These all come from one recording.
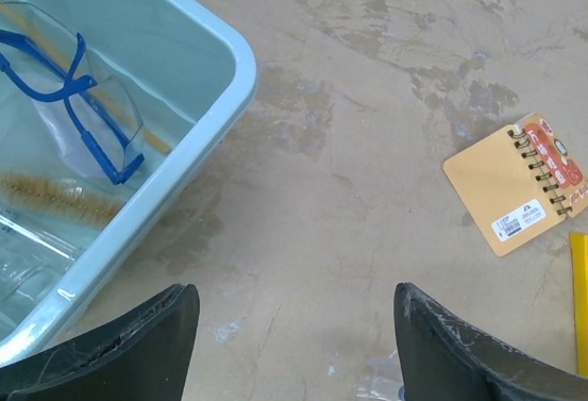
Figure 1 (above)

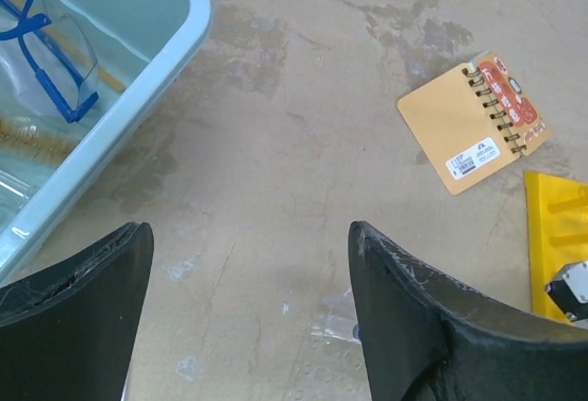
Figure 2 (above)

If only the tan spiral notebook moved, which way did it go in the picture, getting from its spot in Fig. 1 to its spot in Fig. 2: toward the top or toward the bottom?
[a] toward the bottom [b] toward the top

b

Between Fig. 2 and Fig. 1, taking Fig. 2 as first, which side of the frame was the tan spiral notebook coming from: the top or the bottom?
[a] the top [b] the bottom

a

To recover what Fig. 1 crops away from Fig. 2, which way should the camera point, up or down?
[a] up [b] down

b

